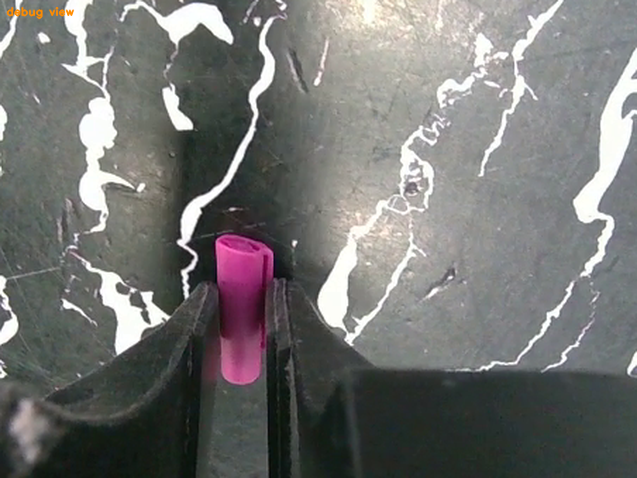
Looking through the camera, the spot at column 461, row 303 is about 16.0 centimeters away.
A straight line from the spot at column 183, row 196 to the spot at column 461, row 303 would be 8.2 centimeters long.
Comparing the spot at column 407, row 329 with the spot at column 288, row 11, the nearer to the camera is the spot at column 288, row 11.
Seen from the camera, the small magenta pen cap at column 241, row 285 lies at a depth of 14.0 centimeters.
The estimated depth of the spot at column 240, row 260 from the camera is 13.7 centimeters.
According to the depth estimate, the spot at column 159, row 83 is 12.6 centimeters from the camera.
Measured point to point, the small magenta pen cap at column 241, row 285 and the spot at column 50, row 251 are 5.2 centimeters apart.
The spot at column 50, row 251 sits 14.1 centimeters from the camera.
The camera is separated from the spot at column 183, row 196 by 13.8 centimeters.
